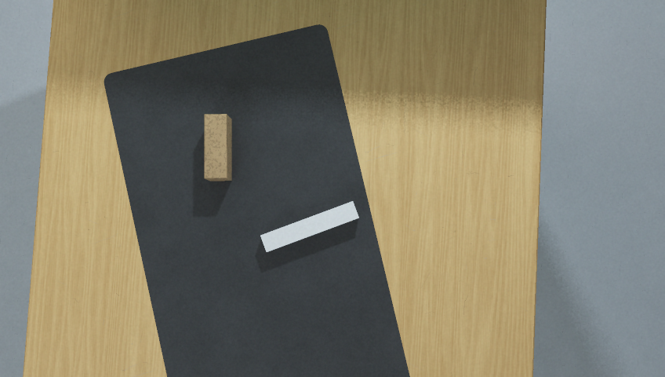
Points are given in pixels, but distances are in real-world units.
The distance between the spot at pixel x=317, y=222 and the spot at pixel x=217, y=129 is 0.167 metres.
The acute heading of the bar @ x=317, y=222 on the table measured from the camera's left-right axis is 20 degrees.
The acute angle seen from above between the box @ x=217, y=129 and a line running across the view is 89 degrees.
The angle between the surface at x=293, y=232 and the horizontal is 0 degrees.
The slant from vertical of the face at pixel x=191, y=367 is 90 degrees.
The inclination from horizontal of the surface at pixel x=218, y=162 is 0 degrees.
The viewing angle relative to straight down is 4 degrees.
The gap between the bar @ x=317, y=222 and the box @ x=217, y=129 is 0.079 metres.
